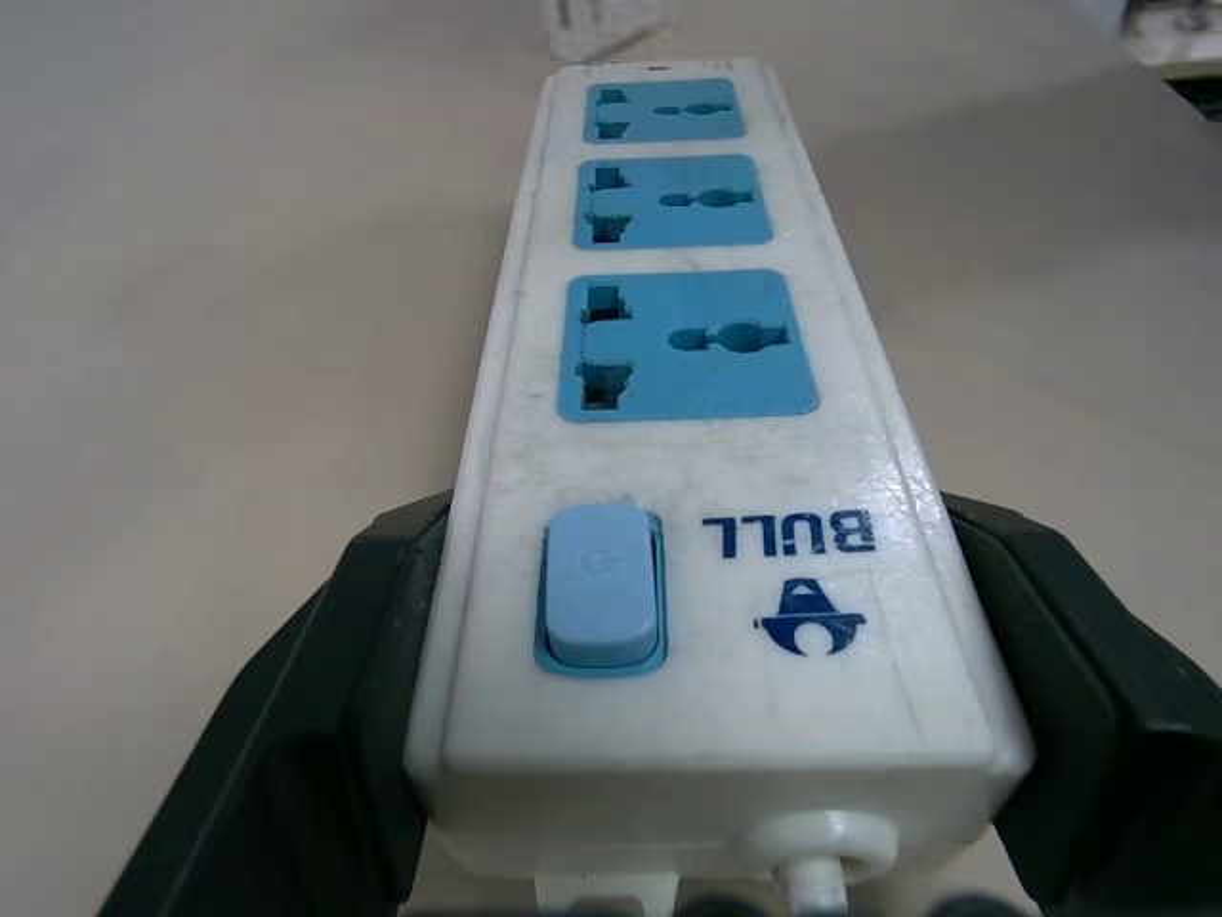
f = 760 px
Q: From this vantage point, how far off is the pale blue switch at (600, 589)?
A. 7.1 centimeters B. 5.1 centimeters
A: A
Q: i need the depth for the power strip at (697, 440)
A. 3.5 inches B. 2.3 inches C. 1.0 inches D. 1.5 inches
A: A
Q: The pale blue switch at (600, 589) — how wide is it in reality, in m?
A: 0.010 meters
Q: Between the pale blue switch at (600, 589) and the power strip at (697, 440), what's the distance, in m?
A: 0.025 meters
